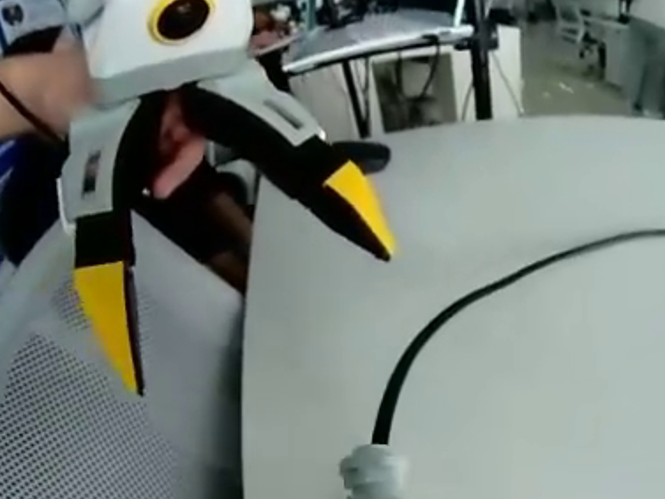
line length the surface at [270, 402] to the surface at [637, 365]: 26.0 cm.
the surface at [272, 404] depth value: 23.4 cm.
the surface at [270, 402] depth (from camera): 23.5 cm.
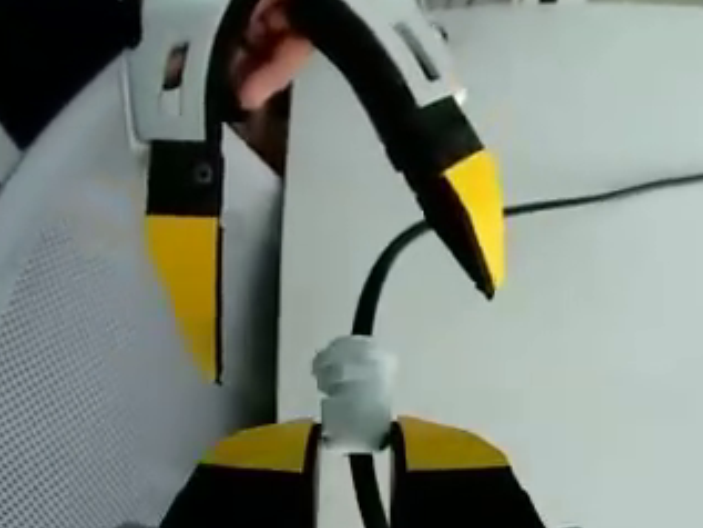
line length the surface at [622, 16] to the surface at [107, 462]: 70.8 cm.
the surface at [480, 118] depth value: 40.0 cm.
the surface at [100, 94] depth (from camera): 24.8 cm.
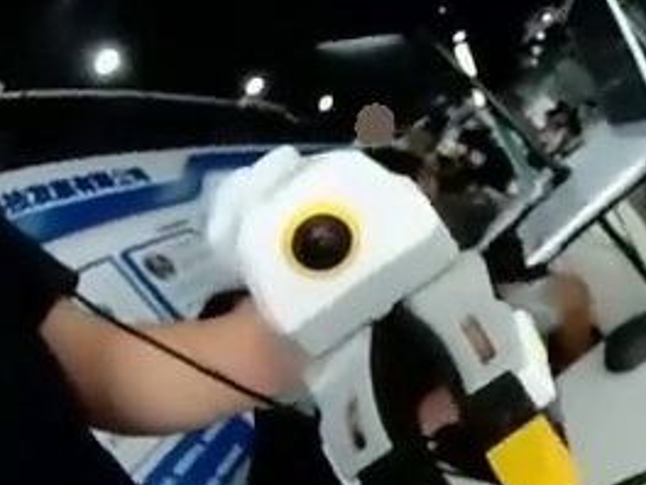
line length the surface at [123, 99] to the surface at [177, 292]: 123.9 cm.
the surface at [630, 145] depth value: 62.7 cm.
the surface at [319, 133] depth (from camera): 429.3 cm.
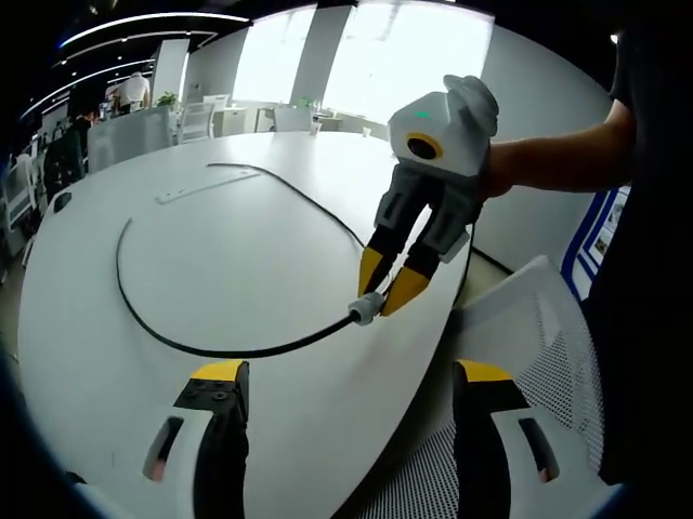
line length the surface at [263, 250] to the surface at [445, 231]: 27.2 cm.
the surface at [364, 67] depth value: 212.7 cm.
the surface at [169, 296] depth (from camera): 22.4 cm.
